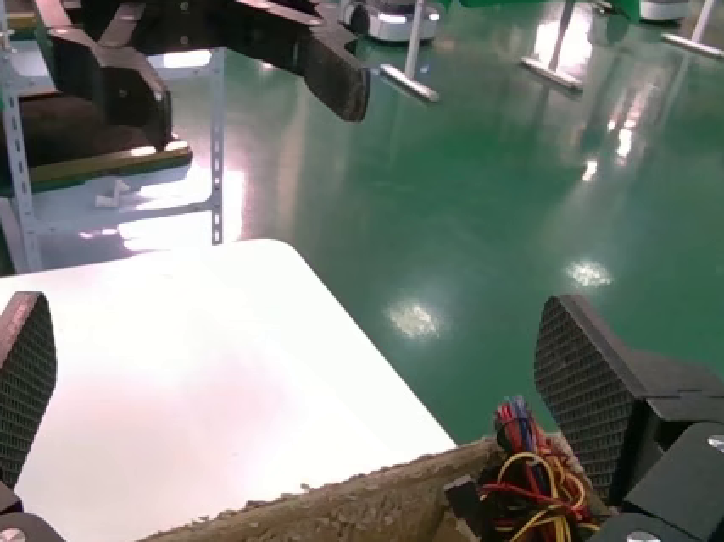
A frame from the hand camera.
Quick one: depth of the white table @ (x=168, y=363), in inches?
It's 35.5 in away.

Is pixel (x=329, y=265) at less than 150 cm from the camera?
No

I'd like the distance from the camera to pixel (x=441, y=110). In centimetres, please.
Close to 352.9 cm.

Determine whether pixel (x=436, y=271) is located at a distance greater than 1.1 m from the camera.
Yes

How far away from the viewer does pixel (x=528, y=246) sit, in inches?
Pixel (x=528, y=246) sits about 101.6 in away.

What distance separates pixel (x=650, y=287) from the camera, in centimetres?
The depth is 247.1 cm.

